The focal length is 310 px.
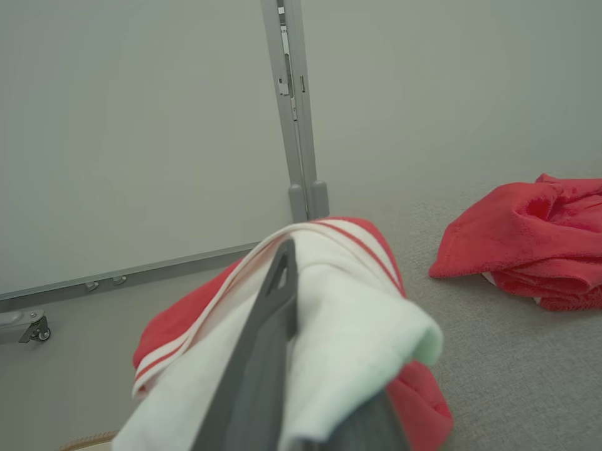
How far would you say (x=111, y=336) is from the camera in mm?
760

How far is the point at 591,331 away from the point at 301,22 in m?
0.702

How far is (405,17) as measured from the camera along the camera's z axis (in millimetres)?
679

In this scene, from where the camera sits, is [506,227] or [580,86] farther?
[580,86]

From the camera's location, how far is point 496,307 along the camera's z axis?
267 mm

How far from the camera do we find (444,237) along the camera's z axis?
12.51 inches

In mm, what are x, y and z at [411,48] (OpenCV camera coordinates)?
(257, -412, 715)

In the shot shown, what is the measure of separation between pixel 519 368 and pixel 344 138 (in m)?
0.660

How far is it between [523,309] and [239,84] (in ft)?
2.193

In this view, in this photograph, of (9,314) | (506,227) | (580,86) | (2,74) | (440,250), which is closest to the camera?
(506,227)

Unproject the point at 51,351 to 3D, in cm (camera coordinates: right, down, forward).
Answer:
(-63.7, 32.3, 74.0)

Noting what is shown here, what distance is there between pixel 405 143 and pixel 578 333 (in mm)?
672

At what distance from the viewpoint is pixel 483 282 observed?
29.1 centimetres

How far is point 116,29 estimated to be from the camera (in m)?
0.595

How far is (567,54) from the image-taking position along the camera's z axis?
2.550 ft

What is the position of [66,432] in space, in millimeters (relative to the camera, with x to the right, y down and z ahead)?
(-460, 408, 566)

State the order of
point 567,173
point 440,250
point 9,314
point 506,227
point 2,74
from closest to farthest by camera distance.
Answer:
point 506,227 < point 440,250 < point 567,173 < point 2,74 < point 9,314

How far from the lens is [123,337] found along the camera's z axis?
0.755 m

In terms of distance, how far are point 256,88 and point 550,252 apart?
2.136 feet

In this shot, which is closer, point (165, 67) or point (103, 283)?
point (165, 67)

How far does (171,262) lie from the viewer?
886mm

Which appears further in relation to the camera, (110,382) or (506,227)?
(110,382)
